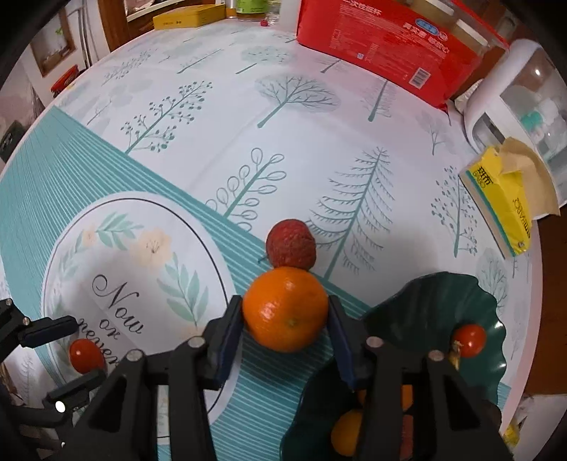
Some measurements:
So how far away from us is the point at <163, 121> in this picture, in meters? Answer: 0.166 m.
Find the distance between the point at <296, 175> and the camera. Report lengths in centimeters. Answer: 16.3 cm.
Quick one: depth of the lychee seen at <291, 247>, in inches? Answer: 4.6 in.
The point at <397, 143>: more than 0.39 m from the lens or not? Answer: No.
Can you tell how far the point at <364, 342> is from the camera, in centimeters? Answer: 7.6 cm.
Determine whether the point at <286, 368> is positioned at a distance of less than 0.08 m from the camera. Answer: No.
